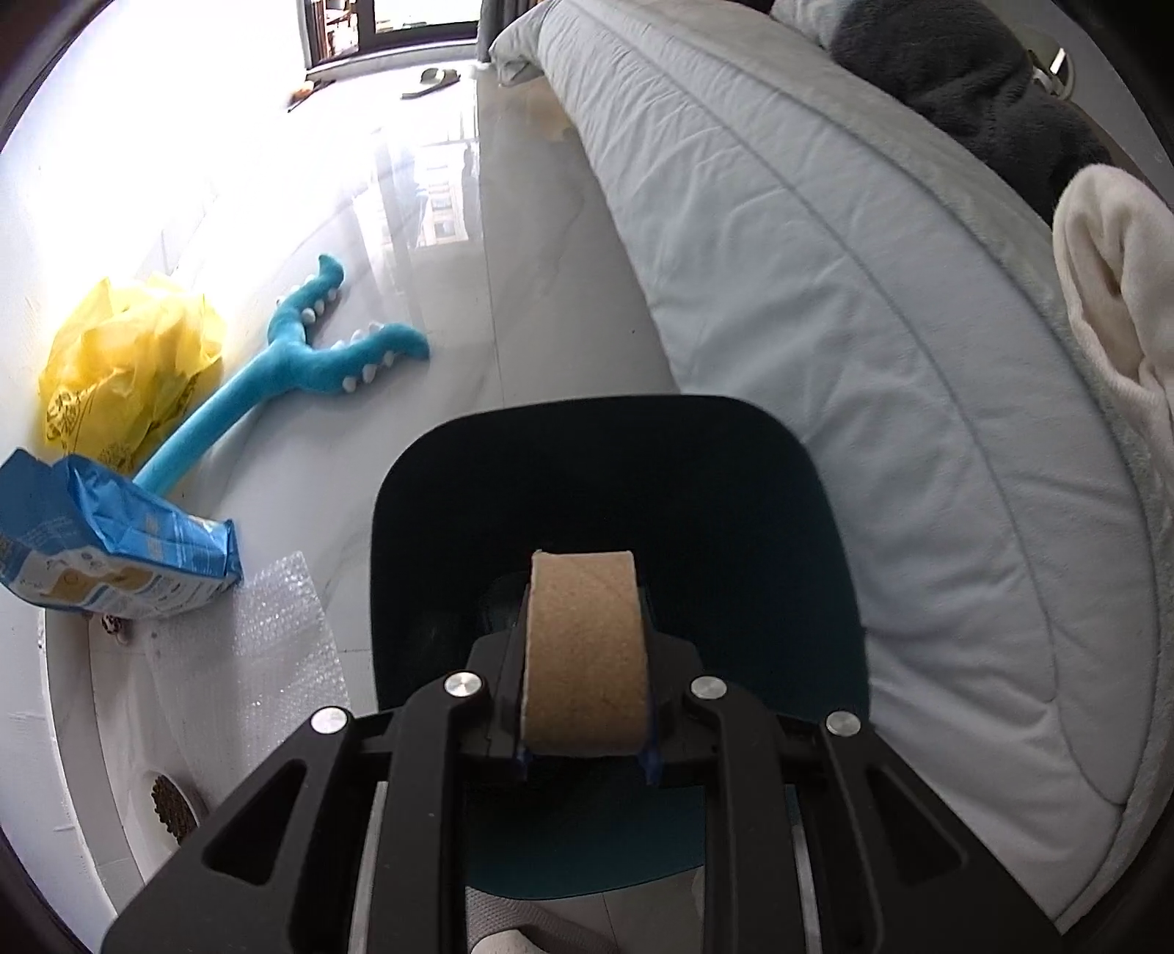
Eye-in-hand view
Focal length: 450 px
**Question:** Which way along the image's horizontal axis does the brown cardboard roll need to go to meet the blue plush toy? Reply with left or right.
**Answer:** left

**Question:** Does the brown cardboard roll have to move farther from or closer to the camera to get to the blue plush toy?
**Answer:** farther

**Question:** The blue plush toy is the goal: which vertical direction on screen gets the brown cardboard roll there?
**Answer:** up

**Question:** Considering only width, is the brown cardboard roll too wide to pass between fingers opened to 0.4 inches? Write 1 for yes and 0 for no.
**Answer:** 1

